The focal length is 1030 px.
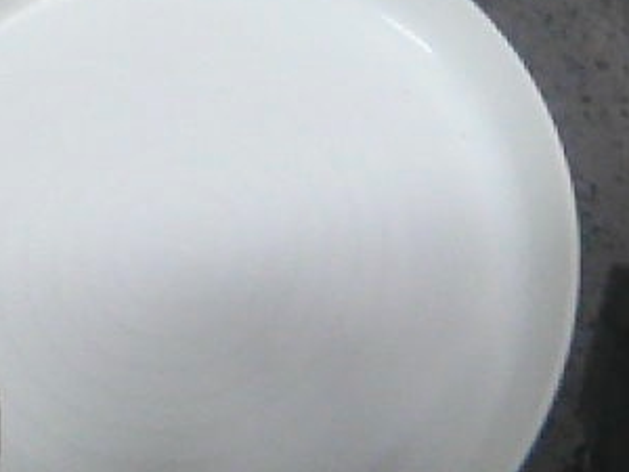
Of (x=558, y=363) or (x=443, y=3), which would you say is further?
(x=443, y=3)

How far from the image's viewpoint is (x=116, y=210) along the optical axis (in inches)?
9.96

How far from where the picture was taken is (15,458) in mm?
234

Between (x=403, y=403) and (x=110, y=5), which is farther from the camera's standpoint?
(x=110, y=5)

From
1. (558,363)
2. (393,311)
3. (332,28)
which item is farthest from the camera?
(332,28)

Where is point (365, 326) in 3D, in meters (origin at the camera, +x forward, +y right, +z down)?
(0.244, 0.012, 0.021)

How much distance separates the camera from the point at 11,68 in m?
0.263

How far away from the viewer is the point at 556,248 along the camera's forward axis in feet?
0.770

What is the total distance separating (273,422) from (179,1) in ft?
0.367

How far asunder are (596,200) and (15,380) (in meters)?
0.145

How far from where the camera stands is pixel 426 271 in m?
0.247

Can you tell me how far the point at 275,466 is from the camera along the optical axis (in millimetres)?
234

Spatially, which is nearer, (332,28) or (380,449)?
(380,449)

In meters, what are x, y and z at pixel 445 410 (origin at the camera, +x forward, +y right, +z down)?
(0.236, 0.029, 0.038)

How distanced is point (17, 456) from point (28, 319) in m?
0.031

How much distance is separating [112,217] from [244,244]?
33 millimetres

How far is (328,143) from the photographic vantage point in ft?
0.848

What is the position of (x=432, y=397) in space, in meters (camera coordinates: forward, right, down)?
(0.238, 0.027, 0.036)

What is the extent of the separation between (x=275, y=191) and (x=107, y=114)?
4.8 centimetres

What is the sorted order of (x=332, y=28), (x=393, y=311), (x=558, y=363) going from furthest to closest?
(x=332, y=28), (x=393, y=311), (x=558, y=363)

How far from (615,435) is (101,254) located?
163 mm

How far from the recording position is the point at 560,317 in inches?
8.99

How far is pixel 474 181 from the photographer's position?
0.827 ft
